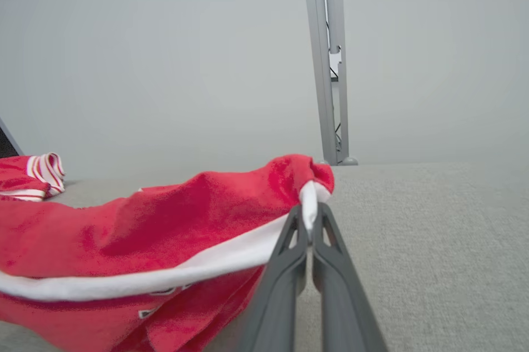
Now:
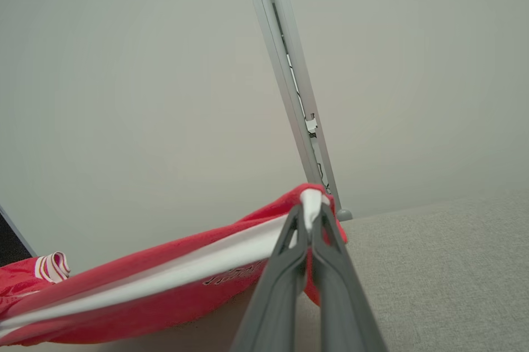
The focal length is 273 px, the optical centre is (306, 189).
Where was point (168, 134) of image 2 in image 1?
[176, 45]
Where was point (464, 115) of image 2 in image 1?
[498, 76]
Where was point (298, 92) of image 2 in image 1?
[327, 23]
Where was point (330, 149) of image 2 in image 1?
[349, 87]
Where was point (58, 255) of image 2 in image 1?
[52, 156]
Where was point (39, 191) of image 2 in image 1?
[30, 89]
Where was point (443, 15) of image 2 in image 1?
out of view
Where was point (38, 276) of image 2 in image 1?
[30, 175]
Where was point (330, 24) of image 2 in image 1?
out of view
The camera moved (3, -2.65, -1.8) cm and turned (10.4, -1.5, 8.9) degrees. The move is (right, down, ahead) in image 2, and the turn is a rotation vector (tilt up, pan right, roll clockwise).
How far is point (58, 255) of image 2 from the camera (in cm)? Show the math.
Same point in image 1: (52, 156)
Lens distortion: too large to triangulate
Estimated depth: about 50.0 cm
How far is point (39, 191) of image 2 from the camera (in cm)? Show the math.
Same point in image 1: (30, 89)
Lens distortion: too large to triangulate
Estimated depth: about 79.4 cm
